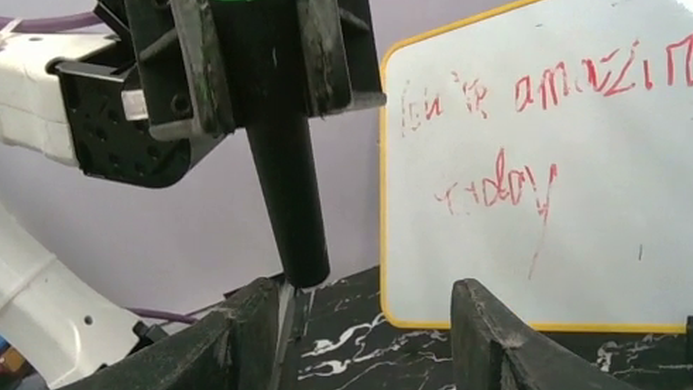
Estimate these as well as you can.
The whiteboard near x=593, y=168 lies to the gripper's right.
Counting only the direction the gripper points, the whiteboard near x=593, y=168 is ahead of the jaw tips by 244 mm.
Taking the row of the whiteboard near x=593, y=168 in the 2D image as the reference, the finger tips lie below it.
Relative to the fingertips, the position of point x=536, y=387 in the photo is lower.
